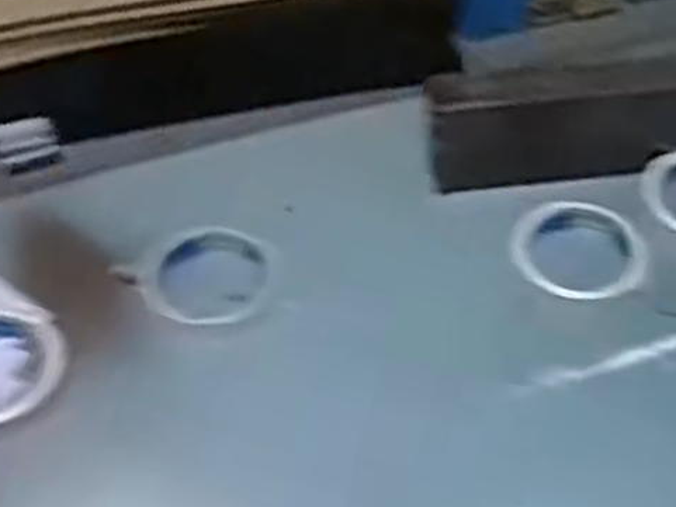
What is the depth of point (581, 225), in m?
0.805
